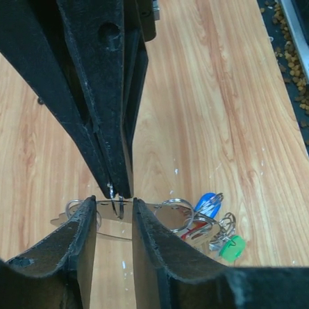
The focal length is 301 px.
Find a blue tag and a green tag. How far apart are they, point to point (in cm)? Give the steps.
Blue tag: pixel (209, 203), depth ≈ 32.6 cm
Green tag: pixel (232, 248), depth ≈ 30.0 cm
Offset in the image plane ≈ 4.6 cm
Depth offset = 32.6 - 30.0 = 2.6 cm
Straight-line distance = √(offset in the image plane² + depth offset²) = √(4.6² + 2.6²) = 5.3 cm
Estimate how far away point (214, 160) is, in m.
0.344
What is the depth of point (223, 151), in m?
0.344
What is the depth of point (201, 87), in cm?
38.6
